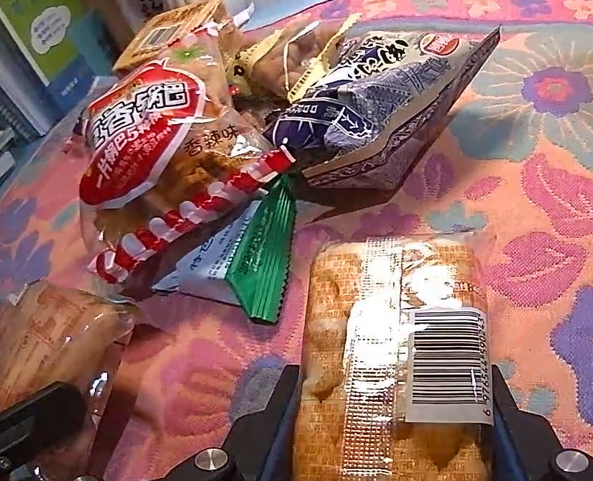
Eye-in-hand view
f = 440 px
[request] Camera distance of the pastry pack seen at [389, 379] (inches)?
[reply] around 3.5 inches
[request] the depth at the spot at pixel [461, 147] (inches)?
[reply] around 7.7 inches
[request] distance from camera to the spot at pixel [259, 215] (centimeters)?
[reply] around 18.2 centimeters
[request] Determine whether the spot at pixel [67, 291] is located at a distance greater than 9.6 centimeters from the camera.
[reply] yes
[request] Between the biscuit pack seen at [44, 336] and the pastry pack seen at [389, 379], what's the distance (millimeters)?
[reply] around 121 millimeters
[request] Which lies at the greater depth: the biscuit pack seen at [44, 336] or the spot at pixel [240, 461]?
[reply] the biscuit pack seen at [44, 336]
